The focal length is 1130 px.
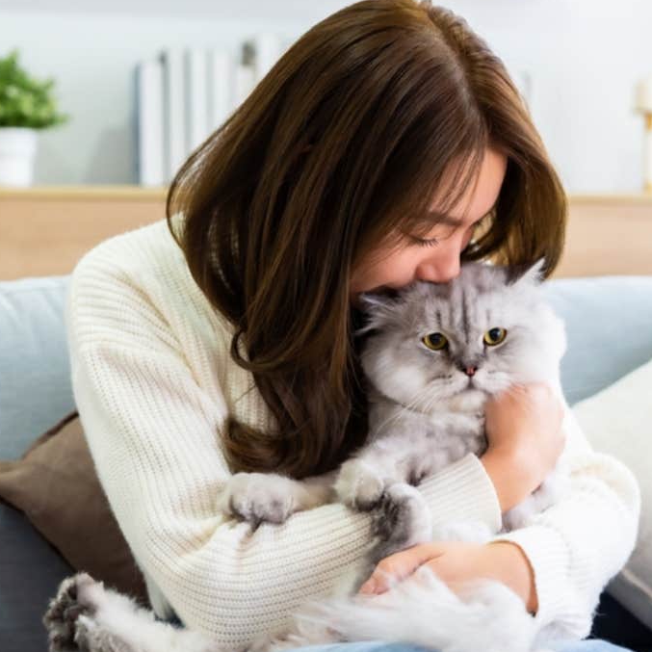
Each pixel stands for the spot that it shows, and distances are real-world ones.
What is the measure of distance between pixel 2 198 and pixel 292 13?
1.05 meters

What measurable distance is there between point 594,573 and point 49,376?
842 mm

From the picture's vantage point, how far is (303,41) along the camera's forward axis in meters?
1.26

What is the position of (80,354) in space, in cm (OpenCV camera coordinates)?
(-28, 3, 130)

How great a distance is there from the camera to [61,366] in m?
1.70

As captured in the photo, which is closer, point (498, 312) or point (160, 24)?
point (498, 312)

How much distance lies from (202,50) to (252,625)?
75.8 inches

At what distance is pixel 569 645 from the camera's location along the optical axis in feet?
3.62

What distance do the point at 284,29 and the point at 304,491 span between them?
200 centimetres

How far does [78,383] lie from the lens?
4.39 ft

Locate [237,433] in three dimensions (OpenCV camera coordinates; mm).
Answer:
(-104, 126, 1330)

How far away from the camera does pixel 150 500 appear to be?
1222 mm

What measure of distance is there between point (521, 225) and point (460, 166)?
0.81ft

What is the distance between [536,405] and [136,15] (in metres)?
1.99

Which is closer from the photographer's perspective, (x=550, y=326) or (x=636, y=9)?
(x=550, y=326)

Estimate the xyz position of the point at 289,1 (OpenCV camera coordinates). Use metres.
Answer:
(-0.10, -0.87, 3.03)

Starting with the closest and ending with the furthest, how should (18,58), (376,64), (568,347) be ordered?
(376,64) → (568,347) → (18,58)

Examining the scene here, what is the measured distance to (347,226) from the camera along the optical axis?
1260mm

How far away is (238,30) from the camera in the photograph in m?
3.02

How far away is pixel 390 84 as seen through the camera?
3.95ft

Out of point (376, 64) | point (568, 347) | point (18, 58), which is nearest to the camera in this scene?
point (376, 64)

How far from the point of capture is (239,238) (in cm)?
133

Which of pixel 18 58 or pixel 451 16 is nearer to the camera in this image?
pixel 451 16
